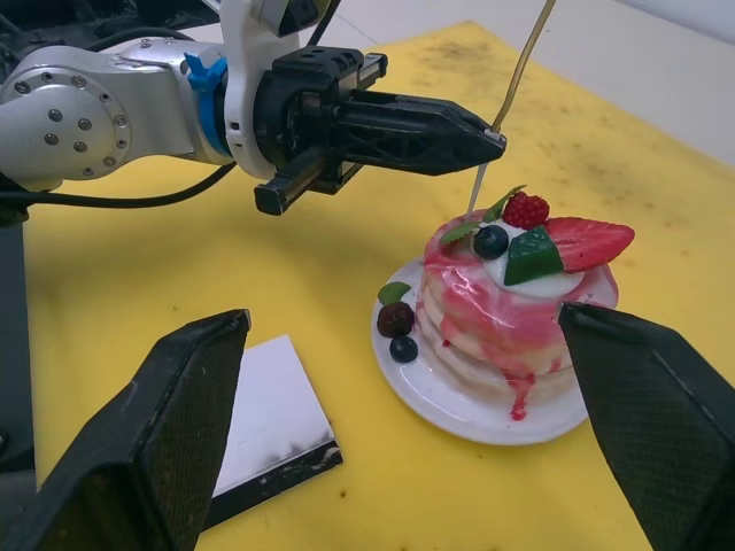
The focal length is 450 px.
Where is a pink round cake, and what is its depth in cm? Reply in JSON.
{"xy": [488, 304], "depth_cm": 18.0}
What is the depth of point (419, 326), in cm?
22.2
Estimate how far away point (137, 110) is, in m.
0.221
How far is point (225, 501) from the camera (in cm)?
18.6
